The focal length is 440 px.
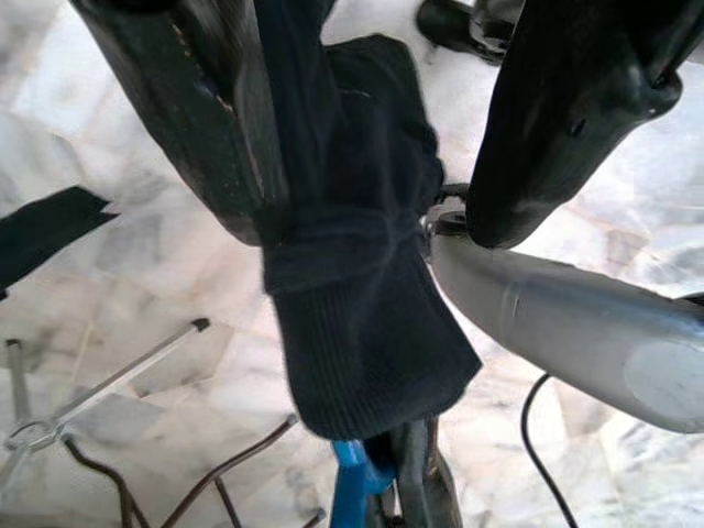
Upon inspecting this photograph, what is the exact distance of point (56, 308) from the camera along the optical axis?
3.168 feet

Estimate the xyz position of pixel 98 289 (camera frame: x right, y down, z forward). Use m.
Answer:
(-0.560, 0.044, 0.956)

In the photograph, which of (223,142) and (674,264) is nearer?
(223,142)

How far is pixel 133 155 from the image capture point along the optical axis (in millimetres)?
838

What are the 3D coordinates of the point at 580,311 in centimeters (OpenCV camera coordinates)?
(16.2, 3.0, 31.4)

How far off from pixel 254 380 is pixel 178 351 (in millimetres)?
196

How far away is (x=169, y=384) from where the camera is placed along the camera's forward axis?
1.087 metres

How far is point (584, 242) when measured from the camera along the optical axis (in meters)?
0.962

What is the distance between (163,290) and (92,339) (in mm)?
219

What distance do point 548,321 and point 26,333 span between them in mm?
1108

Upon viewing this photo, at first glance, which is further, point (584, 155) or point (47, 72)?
point (47, 72)

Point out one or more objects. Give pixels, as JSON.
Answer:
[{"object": "black cloth", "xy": [352, 298]}]

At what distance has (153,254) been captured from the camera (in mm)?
931

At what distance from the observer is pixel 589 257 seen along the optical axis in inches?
38.54

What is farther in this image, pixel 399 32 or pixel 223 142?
pixel 399 32

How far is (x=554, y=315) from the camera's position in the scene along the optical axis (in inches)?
12.79

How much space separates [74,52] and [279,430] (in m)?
0.920

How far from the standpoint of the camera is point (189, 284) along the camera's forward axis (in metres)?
0.968
